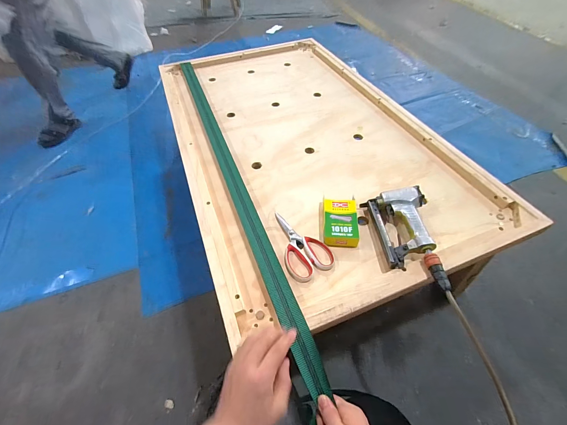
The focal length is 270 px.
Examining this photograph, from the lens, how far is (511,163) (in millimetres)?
1289

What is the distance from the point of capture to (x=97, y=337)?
2.753 feet

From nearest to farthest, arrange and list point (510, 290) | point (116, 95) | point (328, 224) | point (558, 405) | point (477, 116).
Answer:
point (328, 224) → point (558, 405) → point (510, 290) → point (477, 116) → point (116, 95)

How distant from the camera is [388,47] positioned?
2.023 m

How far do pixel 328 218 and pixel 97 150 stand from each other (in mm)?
1356

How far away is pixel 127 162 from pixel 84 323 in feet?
2.582

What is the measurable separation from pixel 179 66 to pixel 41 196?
0.820 metres

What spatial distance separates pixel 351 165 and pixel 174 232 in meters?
0.711

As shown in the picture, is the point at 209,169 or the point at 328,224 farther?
the point at 209,169

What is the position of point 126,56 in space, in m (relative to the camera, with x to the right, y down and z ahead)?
(-1.007, -0.996, 1.741)

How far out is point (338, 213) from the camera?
62.3 centimetres

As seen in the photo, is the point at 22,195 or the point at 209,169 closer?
the point at 209,169

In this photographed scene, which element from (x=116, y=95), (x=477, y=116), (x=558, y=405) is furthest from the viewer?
(x=116, y=95)

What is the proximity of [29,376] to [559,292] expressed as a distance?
1.656m

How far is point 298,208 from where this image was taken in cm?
68.6

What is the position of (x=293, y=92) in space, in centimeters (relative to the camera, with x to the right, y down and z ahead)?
(3.8, -46.0, 104.6)

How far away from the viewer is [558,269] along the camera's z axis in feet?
3.093

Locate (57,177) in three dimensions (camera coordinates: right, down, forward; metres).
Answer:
(-1.049, -0.164, 1.262)

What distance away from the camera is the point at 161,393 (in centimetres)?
74.9

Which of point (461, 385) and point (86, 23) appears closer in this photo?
point (461, 385)

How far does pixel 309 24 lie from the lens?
2438 mm

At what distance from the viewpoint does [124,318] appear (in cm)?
87.2

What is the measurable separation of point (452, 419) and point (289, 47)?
1.450 metres
